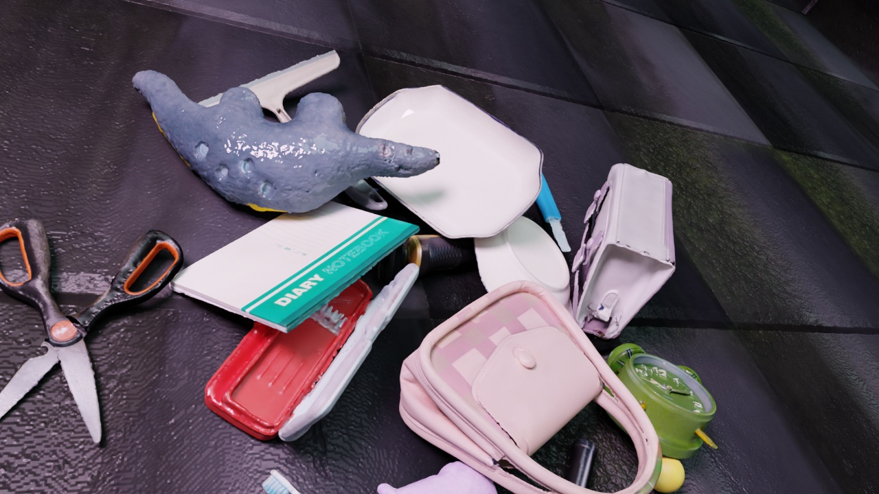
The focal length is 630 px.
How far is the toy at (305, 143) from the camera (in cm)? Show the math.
Edges: (156, 123), (439, 160)
Real span across the view ≈ 31.1 cm
Apparent span = √((439 - 156)² + (160 - 123)²) = 285 px
Depth = focal length × real span / apparent span = 630 × 31.1 / 285 = 68.7 cm
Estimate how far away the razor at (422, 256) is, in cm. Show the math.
Edges: (375, 267), (473, 247)
Real span across the view ≈ 11.8 cm
Apparent span = √((473 - 375)² + (267 - 247)²) = 100 px
Depth = focal length × real span / apparent span = 630 × 11.8 / 100 = 74.3 cm
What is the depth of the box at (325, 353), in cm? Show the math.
Edges: (410, 264), (268, 439)
Real span across the view ≈ 20.5 cm
Apparent span = √((410 - 268)² + (439 - 264)²) = 225 px
Depth = focal length × real span / apparent span = 630 × 20.5 / 225 = 57.4 cm
